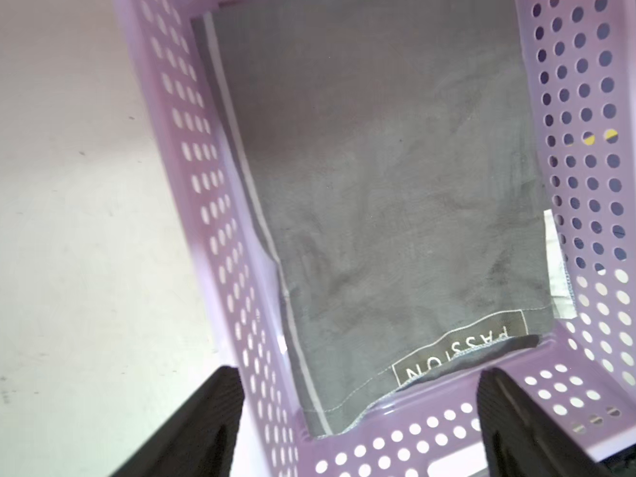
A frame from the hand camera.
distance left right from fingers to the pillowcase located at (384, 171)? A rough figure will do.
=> Right by 18 mm.
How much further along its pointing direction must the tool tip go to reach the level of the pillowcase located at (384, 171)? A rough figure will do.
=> Approximately 133 mm.
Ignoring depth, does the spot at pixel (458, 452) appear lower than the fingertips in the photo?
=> Yes.
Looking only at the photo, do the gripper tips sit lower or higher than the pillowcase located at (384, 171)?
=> Lower.
